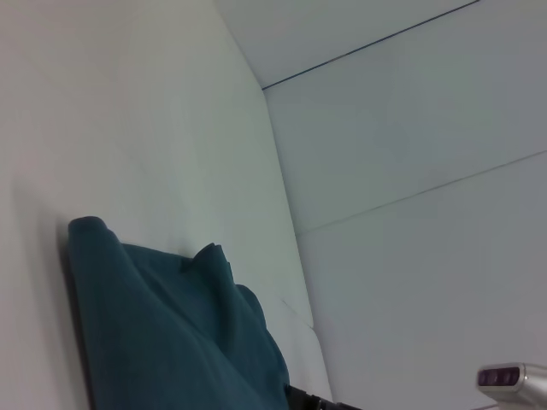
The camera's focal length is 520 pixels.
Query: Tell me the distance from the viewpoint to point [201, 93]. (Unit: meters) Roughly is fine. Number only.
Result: 0.70
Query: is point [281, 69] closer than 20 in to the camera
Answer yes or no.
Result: no
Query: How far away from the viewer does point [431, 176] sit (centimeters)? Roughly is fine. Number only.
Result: 97
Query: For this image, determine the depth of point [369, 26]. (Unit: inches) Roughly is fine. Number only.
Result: 43
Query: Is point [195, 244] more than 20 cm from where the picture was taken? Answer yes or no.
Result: yes
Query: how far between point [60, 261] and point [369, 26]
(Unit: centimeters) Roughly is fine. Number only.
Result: 96
